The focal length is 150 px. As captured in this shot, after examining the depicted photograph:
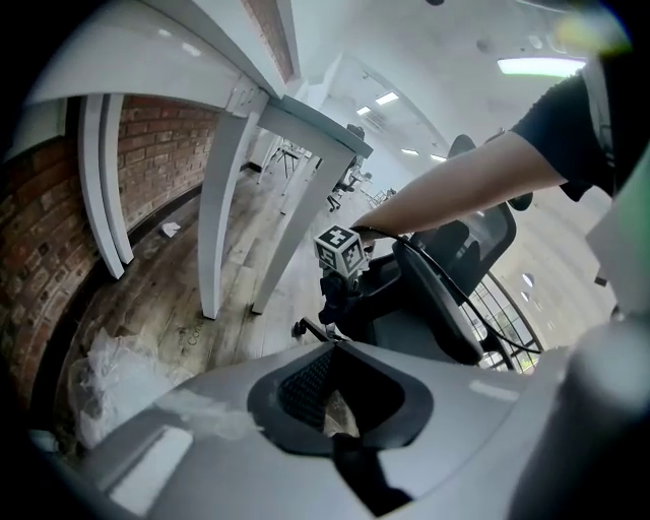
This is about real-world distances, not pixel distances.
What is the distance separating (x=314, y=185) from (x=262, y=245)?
800 mm

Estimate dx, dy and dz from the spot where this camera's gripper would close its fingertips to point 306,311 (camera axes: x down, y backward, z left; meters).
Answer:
(0.201, -0.728, 0.147)

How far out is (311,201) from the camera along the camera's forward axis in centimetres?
35.2

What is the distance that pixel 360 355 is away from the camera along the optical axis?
83 mm

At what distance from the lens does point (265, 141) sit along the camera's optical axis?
5.381 feet

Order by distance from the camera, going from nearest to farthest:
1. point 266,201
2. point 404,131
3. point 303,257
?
point 303,257 < point 266,201 < point 404,131

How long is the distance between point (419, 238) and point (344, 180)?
2.12 m

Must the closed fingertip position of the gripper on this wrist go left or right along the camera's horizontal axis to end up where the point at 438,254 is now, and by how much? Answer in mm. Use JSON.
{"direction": "right", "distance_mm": 349}

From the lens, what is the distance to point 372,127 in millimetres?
3612

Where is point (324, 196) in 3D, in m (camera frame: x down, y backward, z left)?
(-0.169, -0.346, 0.015)

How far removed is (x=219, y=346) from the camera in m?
0.48

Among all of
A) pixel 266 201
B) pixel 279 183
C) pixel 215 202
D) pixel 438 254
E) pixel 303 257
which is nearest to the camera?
pixel 215 202

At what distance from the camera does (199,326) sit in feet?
1.56

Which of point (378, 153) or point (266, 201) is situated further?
point (378, 153)

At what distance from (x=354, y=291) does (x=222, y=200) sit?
343 millimetres

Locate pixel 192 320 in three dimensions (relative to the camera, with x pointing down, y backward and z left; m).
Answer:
(0.218, -0.470, 0.558)

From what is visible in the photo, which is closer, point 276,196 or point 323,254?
point 323,254

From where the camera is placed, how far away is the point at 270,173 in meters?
2.12

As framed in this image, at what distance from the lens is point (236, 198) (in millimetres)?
1182

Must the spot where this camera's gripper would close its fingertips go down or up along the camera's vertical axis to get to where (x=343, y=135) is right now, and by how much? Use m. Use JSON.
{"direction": "up", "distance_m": 0.310}

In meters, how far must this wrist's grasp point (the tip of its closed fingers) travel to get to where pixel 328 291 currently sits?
0.24

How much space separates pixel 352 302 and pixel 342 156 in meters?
0.32

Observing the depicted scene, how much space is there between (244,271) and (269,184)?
1.54m

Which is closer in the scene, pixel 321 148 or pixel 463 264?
pixel 321 148

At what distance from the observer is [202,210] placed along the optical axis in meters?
0.25

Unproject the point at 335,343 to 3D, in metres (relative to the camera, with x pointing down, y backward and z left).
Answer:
(0.055, -0.101, -0.003)

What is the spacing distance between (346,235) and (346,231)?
0.038 feet
